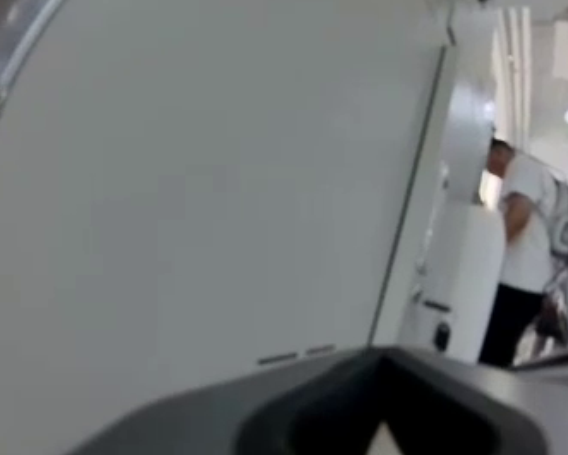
1. Tell me the distance from the viewpoint to pixel (332,18). Give it in centimetres. Just the number.
12.0
2. Can you tell how far pixel (182,382) is from the camera? Give it in centimetres. Just the number.
10.8
3. How far is pixel (316,40) from where the picture was taken? Give it in centimetres. Just the number.
11.8
4. Tell me which of pixel (474,52) and pixel (328,28) is more distant from the lens.
pixel (474,52)
5. Distance of pixel (397,172) relative to pixel (474,52)? Give it in centimetres. Just the number.
33.5
6. In this picture, how far from the camera is pixel (397,172)? Give it in centimetres. Just the number.
19.2
7. I want to know how far pixel (419,150) is from the camera. Give it in centimetres. Just the number.
21.1
